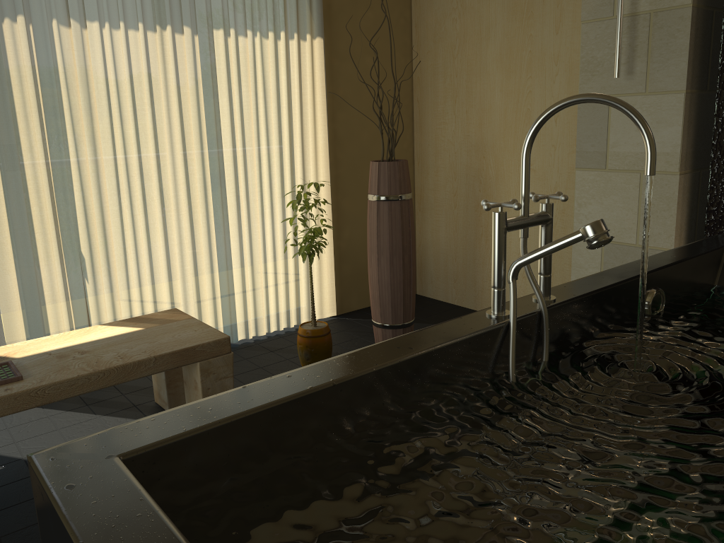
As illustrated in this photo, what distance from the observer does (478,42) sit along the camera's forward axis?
11.5ft

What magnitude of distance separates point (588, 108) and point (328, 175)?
1500 mm

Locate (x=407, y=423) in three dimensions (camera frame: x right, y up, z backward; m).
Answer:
(0.08, -0.29, -1.14)

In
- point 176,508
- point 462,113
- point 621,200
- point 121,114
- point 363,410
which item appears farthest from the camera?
point 462,113

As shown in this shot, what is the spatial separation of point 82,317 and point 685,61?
9.03 ft

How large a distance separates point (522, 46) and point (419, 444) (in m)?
2.76

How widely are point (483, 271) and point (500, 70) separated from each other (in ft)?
3.79

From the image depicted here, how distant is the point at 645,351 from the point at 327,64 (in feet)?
8.65

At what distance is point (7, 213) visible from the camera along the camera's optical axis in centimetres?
264

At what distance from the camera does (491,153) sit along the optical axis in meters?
3.57

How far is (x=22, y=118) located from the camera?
2614 millimetres

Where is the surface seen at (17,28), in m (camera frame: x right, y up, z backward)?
(-1.40, 0.95, -2.55)

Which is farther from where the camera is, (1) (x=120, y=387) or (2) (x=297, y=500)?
(1) (x=120, y=387)

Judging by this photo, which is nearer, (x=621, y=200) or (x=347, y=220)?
(x=621, y=200)

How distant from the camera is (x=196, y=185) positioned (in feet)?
10.2

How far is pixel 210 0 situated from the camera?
303 centimetres

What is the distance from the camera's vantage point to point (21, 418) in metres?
2.64

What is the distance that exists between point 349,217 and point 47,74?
1794mm

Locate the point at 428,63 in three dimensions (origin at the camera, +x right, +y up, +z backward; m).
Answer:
(0.40, 1.21, -3.84)

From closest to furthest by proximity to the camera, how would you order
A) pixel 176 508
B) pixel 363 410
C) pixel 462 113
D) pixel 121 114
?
1. pixel 176 508
2. pixel 363 410
3. pixel 121 114
4. pixel 462 113

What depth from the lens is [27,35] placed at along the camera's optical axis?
8.44 feet

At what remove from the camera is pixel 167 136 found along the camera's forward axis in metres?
3.01

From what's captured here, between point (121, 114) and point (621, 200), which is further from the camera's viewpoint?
point (121, 114)
